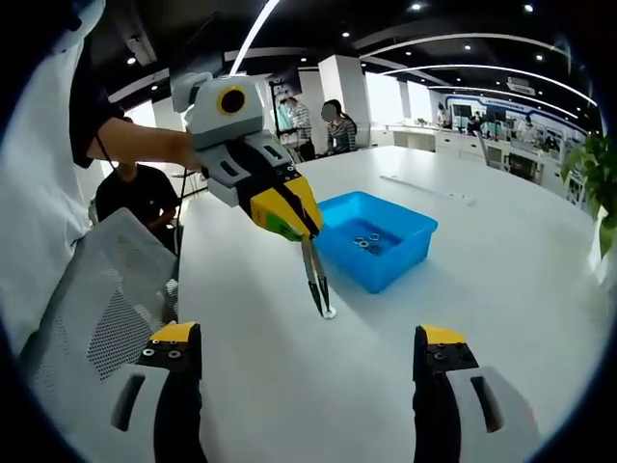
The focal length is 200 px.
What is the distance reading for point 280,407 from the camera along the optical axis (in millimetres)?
119

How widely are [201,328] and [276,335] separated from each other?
9.5 centimetres

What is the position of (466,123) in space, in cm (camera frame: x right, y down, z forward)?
(380.2, -272.8, 329.5)

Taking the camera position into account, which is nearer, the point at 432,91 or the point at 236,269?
the point at 236,269

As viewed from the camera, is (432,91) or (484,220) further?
(432,91)

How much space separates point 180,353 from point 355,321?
16.3cm

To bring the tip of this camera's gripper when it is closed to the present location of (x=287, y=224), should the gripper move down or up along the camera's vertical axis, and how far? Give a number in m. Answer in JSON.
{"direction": "up", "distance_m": 0.070}

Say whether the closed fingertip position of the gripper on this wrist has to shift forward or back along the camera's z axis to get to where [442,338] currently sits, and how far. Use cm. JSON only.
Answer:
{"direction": "back", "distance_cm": 4.6}

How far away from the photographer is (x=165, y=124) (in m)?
2.924

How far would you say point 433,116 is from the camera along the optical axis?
464.6cm

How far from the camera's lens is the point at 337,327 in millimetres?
185

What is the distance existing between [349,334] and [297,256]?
14.9 cm

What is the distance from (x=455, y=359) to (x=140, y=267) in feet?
1.262

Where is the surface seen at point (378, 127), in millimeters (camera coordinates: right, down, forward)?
(1212, -1914, 3101)

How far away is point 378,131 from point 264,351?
3635mm

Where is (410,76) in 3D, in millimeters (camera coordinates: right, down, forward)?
(2945, -4677, 4066)

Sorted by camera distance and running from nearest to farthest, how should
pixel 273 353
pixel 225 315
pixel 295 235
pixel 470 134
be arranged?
pixel 295 235
pixel 273 353
pixel 225 315
pixel 470 134

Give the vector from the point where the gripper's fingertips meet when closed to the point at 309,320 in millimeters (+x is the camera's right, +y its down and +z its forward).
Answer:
(-4, 25, 72)

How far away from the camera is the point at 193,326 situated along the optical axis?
9.1 centimetres

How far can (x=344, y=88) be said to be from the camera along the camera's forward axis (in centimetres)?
346.0

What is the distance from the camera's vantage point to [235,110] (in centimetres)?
15.0

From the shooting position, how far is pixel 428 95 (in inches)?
173.04

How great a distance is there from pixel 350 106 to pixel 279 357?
183.27 inches

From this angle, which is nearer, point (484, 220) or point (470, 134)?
point (484, 220)

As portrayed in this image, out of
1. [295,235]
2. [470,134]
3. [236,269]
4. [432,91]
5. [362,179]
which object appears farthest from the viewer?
[432,91]

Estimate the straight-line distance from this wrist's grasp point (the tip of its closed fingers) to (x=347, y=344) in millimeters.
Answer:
64

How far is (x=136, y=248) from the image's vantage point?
0.835 feet
